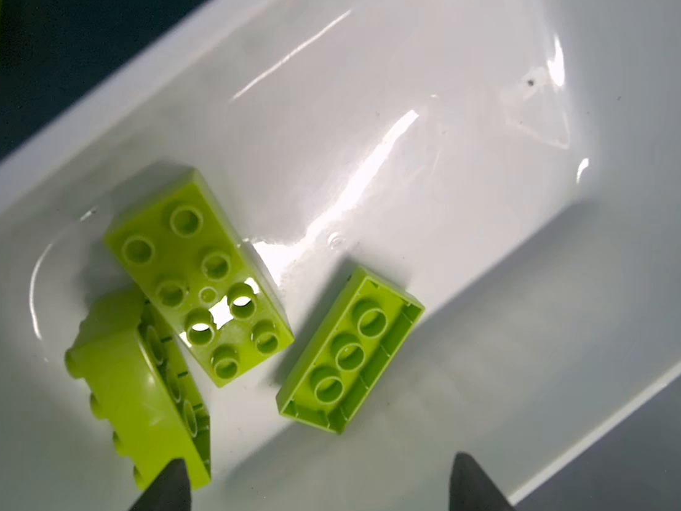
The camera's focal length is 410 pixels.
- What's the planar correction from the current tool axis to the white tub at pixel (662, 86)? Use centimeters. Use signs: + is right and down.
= [+11.0, -6.6]
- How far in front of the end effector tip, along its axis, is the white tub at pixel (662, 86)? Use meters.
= 0.073
